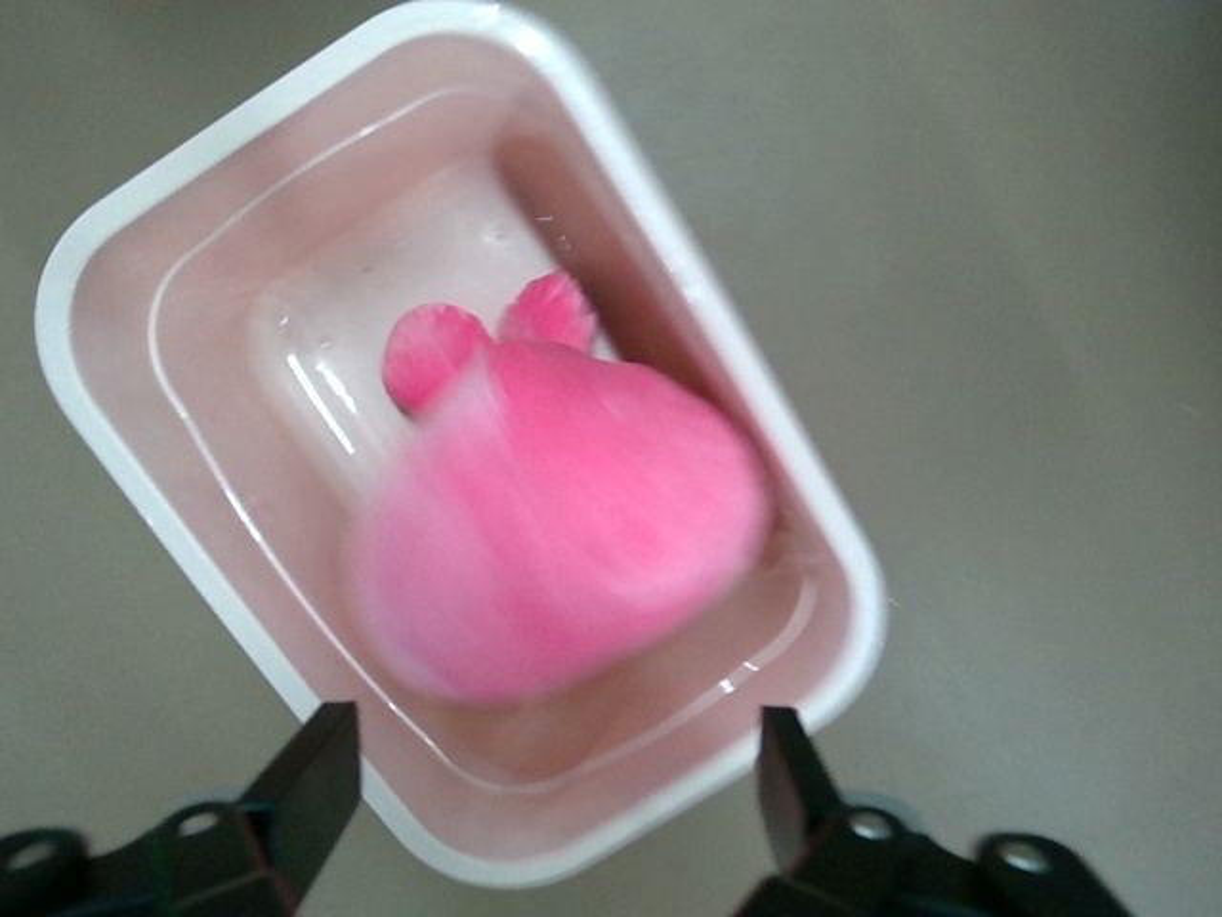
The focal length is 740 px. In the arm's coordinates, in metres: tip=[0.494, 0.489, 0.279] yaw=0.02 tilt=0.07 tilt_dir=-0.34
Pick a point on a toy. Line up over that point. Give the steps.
Toy: pixel (564, 545)
Where the gripper would land: (565, 575)
Gap right in the picture: about 0.000 m
Gap up in the picture: about 0.012 m
Picture right, in the arm's axes = (cos(yaw), sin(yaw)) = (cos(0.02), sin(0.02)) = (1.000, 0.020)
Picture up, in the arm's axes = (-sin(yaw), cos(yaw)) = (-0.020, 1.000)
Move = gap right * picture right + gap up * picture up = 0.000 * (1.000, 0.020) + 0.012 * (-0.020, 1.000) = (0.000, 0.012) m
Goal = tip + move = (0.494, 0.489) + (0.000, 0.012) = (0.494, 0.501) m
Length of the move = sqrt(0.000^2 + 0.012^2) = 0.012 m
Lined up before the move (within 0.02 m)? 0.012 < 0.02, so yes
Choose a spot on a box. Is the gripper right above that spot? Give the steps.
Box: pixel (115, 249)
Where the gripper would land: (565, 575)
Gap right in the picture: about -0.174 m
Gap up in the picture: about 0.128 m
Picture right, in the arm's axes = (cos(yaw), sin(yaw)) = (cos(0.02), sin(0.02)) = (1.000, 0.020)
Picture up, in the arm's axes = (-sin(yaw), cos(yaw)) = (-0.020, 1.000)
Move = gap right * picture right + gap up * picture up = -0.174 * (1.000, 0.020) + 0.128 * (-0.020, 1.000) = (-0.177, 0.125) m
Goal = tip + move = (0.494, 0.489) + (-0.177, 0.125) = (0.317, 0.614) m
Length of the move = sqrt((-0.177)^2 + 0.125^2) = 0.217 m
Lined up (within 0.02 m)? 0.217 >= 0.02, so no
